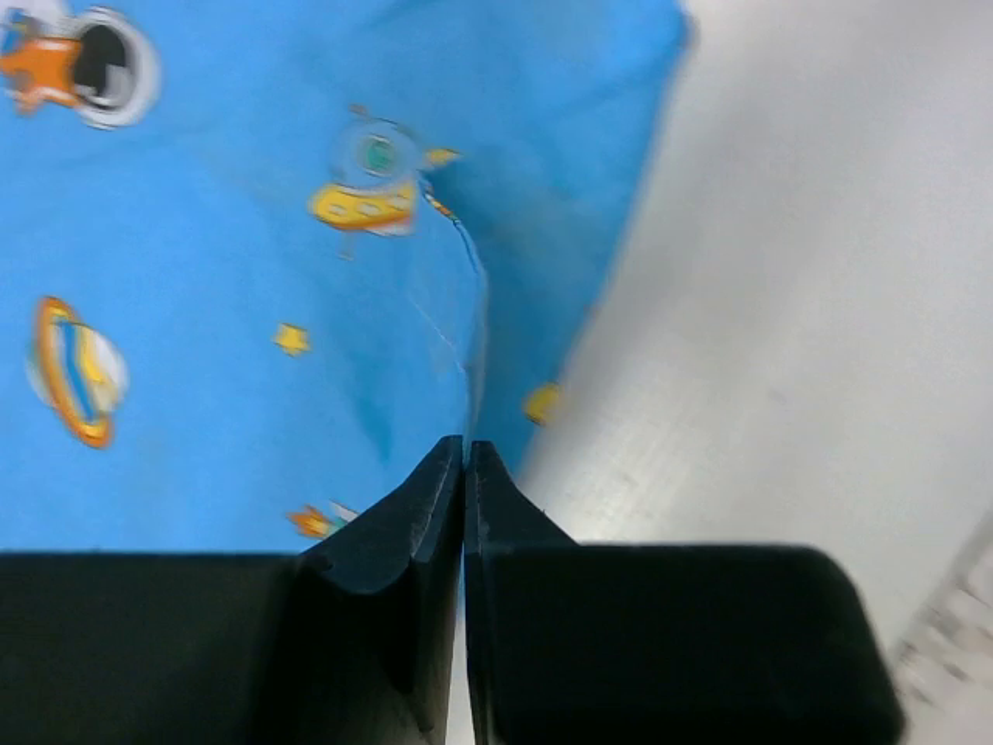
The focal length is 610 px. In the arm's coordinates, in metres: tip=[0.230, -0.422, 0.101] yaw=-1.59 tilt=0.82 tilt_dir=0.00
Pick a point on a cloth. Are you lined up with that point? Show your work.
Cloth: pixel (253, 318)
Going straight down, the gripper lands at: (479, 416)
Offset right in the picture ≈ -0.084 m
Offset up in the picture ≈ 0.034 m
Picture right, in the arm's axes = (cos(yaw), sin(yaw)) = (cos(-1.59), sin(-1.59)) = (-0.019, -1.000)
Picture up, in the arm's axes = (-sin(yaw), cos(yaw)) = (1.000, -0.019)
Move = offset right · picture right + offset up · picture up = -0.084 · (-0.019, -1.000) + 0.034 · (1.000, -0.019) = (0.036, 0.083) m
Goal = tip + move = (0.230, -0.422) + (0.036, 0.083) = (0.266, -0.339) m
Distance to move = √(0.036² + 0.083²) = 0.090 m
Lined up (within 0.02 m)? 0.090 ≥ 0.02, so no
